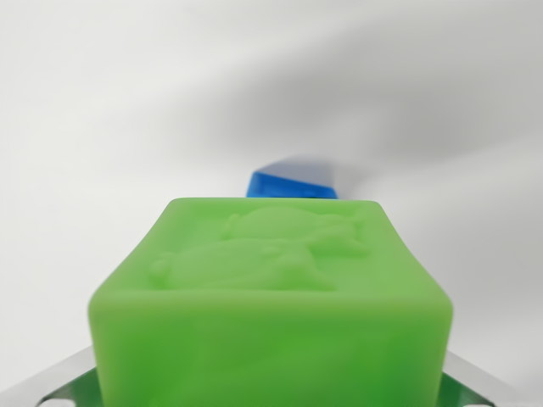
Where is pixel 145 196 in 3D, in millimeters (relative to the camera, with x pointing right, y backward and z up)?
(-85, -276, 6)

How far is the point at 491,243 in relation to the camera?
284mm

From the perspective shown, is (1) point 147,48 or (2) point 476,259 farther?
(2) point 476,259

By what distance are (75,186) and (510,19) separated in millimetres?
276

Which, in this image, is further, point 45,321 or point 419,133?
point 45,321

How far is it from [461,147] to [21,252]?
291 millimetres

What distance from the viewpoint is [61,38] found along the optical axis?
0.247 meters

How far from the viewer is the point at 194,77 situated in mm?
253

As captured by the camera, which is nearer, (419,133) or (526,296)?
(419,133)

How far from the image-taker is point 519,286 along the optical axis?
0.294 metres

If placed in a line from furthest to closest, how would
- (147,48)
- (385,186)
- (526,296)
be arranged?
(526,296)
(385,186)
(147,48)

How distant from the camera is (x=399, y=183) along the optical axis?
272 millimetres

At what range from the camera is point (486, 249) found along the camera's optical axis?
0.938ft

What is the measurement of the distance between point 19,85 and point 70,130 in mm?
38

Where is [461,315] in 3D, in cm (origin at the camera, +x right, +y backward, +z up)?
(12.8, -30.1, -7.7)

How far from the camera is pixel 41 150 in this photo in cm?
26.7

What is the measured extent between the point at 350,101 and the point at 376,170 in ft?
0.152

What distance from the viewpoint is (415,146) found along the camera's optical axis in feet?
0.869

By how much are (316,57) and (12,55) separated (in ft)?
0.577

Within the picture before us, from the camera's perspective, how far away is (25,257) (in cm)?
28.9

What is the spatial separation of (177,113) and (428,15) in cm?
15.4

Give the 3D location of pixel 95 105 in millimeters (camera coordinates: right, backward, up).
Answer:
(-109, -259, 60)

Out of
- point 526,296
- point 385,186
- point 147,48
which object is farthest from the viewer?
point 526,296
